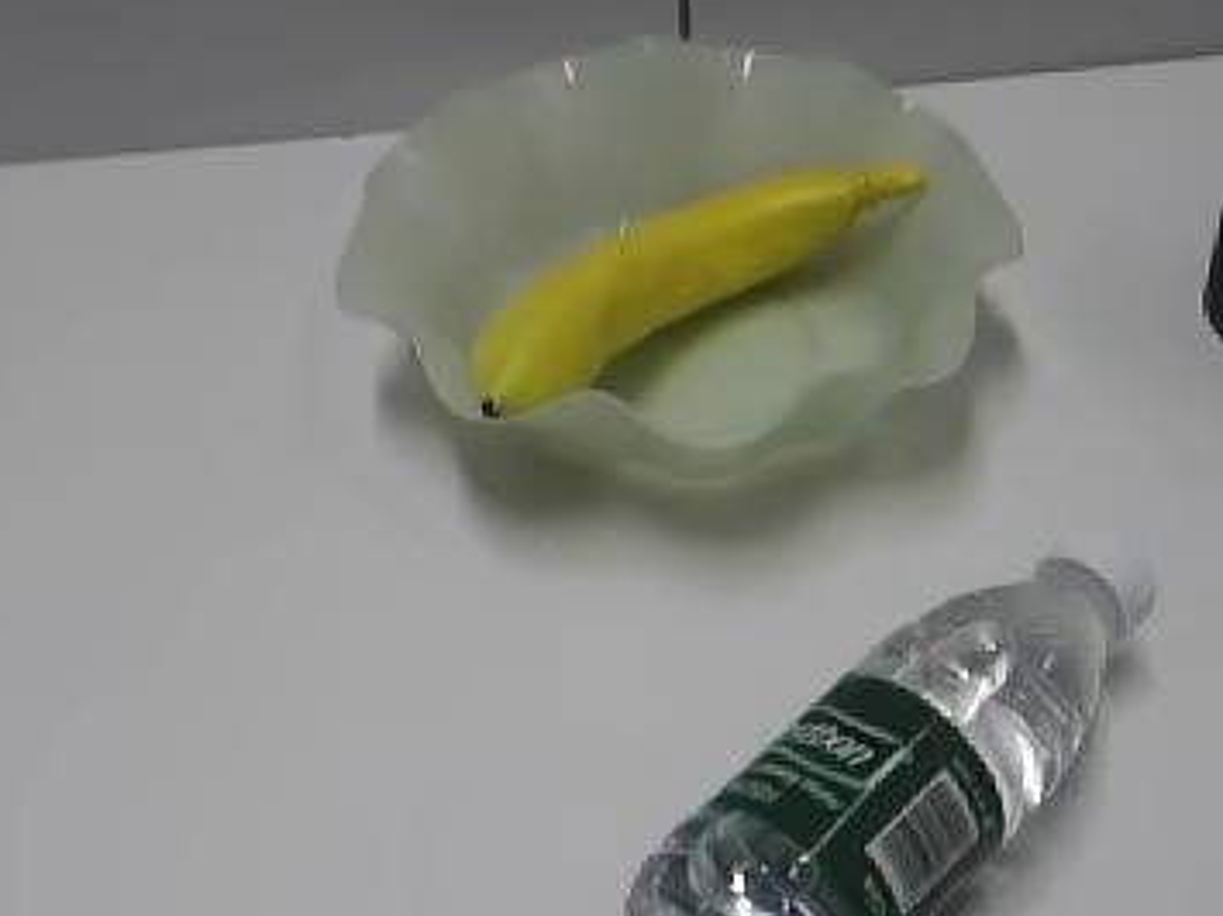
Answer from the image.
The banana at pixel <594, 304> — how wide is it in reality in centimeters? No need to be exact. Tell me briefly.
3 centimetres or so.

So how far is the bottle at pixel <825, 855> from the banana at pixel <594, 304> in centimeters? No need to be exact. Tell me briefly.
I get 23 centimetres.

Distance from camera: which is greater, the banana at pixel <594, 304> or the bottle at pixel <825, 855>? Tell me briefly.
The banana, by depth.

